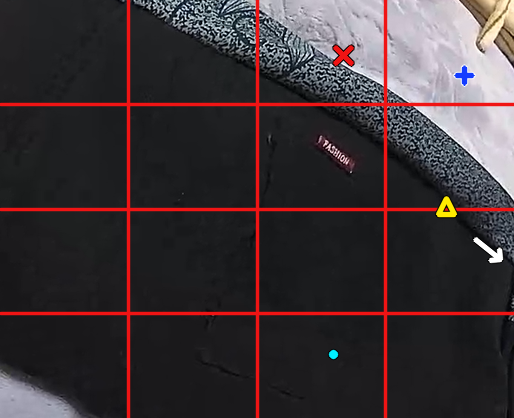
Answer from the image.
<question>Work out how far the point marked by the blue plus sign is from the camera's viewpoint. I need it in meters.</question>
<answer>0.411 m.</answer>
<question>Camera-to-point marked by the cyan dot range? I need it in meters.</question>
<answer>0.173 m.</answer>
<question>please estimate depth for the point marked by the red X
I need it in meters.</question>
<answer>0.304 m.</answer>
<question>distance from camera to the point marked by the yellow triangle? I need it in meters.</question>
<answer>0.255 m.</answer>
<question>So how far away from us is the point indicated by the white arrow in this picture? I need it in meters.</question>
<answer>0.269 m.</answer>
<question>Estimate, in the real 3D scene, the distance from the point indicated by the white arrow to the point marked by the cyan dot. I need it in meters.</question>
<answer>0.164 m.</answer>
